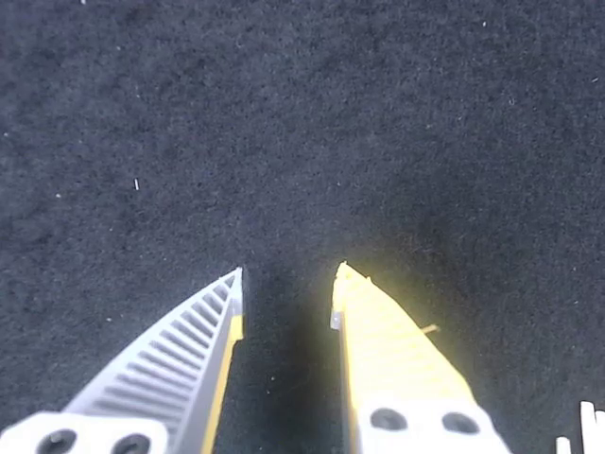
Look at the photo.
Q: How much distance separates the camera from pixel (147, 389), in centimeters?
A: 8.2 centimeters
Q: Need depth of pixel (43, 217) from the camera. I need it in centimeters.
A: 12.5 centimeters
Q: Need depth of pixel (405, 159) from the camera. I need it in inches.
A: 5.8 inches
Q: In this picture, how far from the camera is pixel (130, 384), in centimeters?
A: 8.3 centimeters
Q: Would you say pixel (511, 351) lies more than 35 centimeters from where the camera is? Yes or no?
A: No
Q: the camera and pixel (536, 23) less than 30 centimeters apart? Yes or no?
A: Yes
